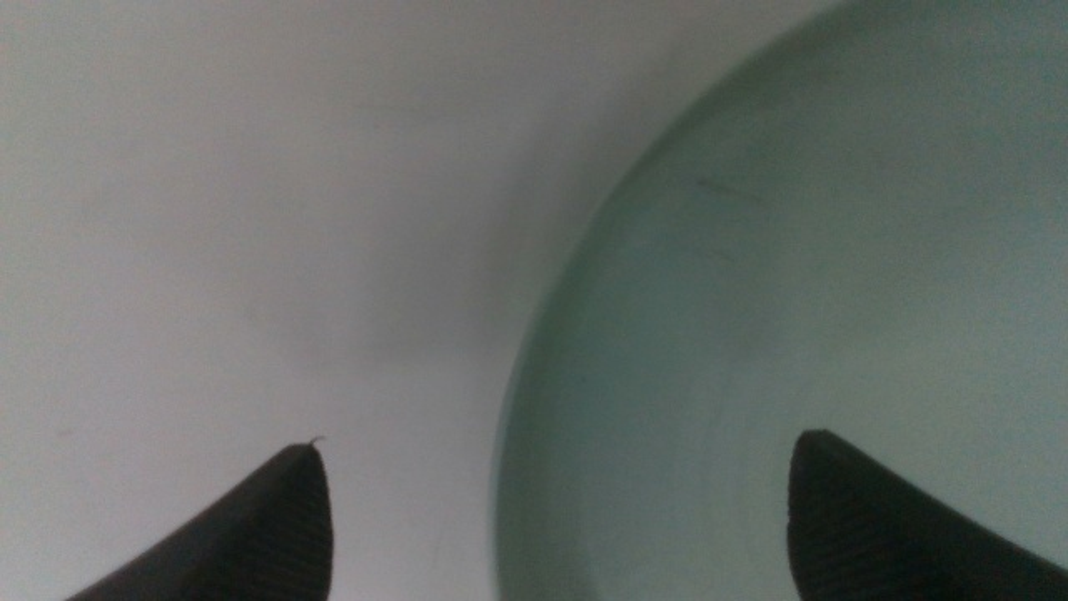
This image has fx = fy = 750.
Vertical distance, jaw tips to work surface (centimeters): 3.2
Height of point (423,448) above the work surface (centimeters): 0.0
